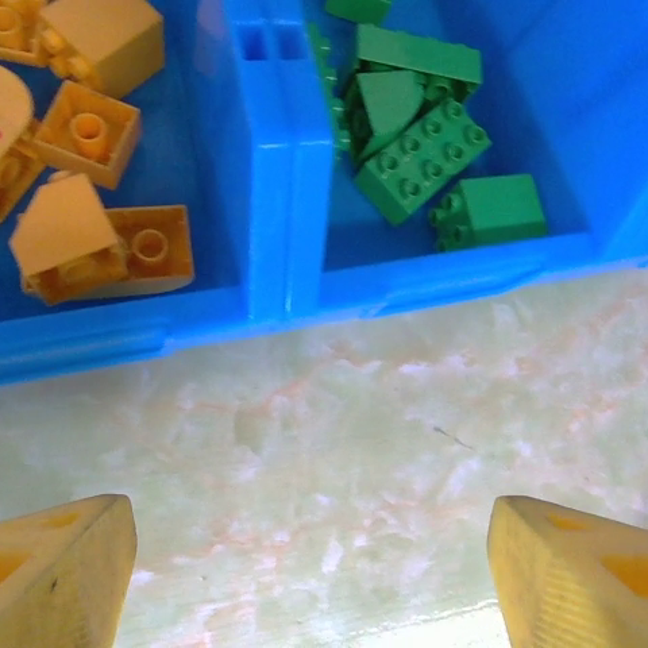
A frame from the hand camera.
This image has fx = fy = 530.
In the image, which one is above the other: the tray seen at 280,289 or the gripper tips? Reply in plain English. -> The tray seen at 280,289 appears above the gripper tips in the image.
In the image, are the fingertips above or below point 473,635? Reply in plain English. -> In the image, the fingertips are above point 473,635.
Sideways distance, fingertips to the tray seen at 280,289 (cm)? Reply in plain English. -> Centering the tool tip on the tray seen at 280,289 calls for a sideways translation of 1.1cm to the left.
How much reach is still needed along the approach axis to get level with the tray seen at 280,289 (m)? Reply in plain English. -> Measured along the approach axis, the fingertips are short of the tray seen at 280,289 by 0.091m.
